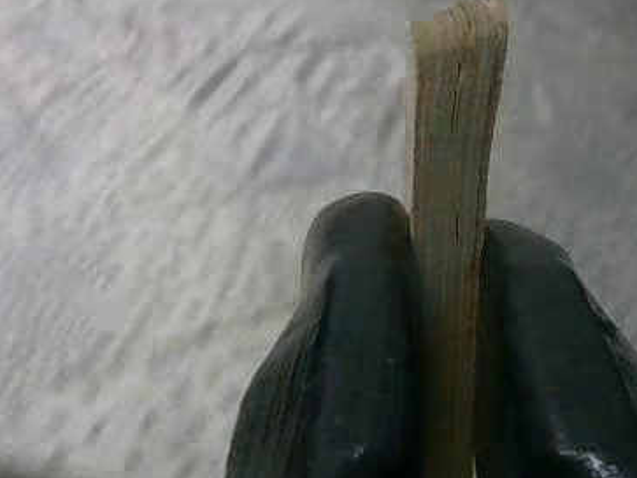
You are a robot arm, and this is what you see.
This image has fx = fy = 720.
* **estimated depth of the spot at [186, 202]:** 43.9 cm
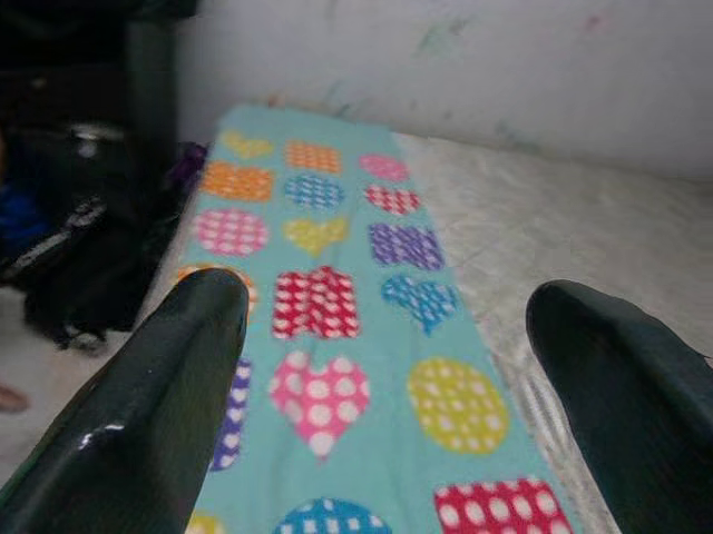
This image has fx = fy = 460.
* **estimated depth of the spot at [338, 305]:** 64.5 cm
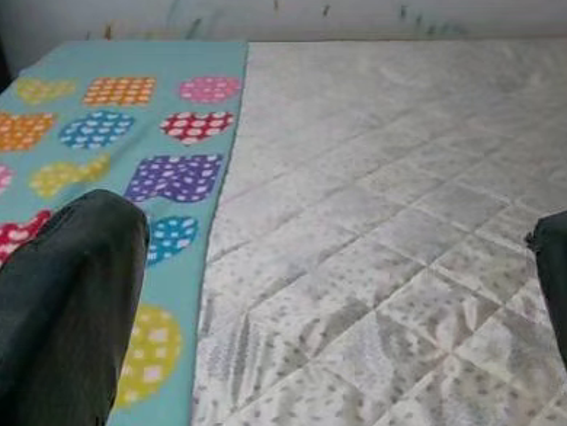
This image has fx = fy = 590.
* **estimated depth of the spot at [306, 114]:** 104.6 cm
